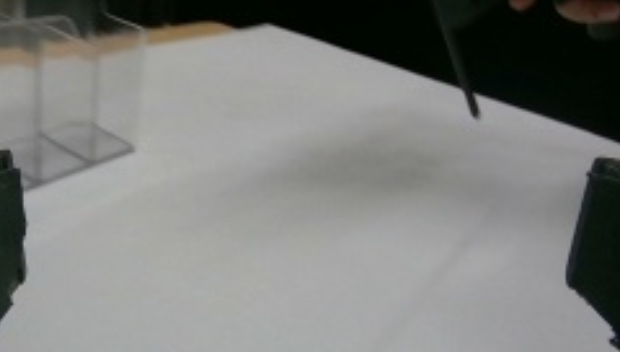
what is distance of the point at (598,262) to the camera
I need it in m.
0.090 metres.
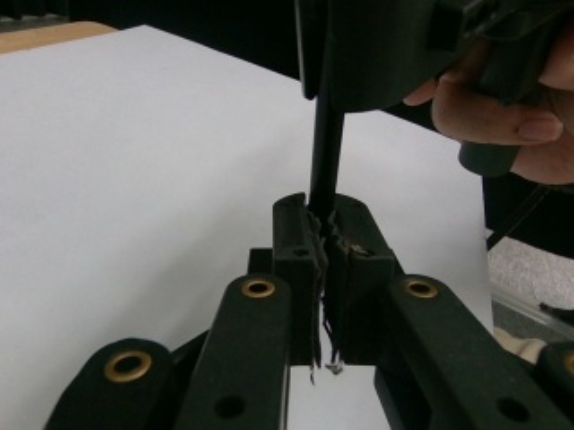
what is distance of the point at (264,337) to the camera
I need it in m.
0.061 metres.
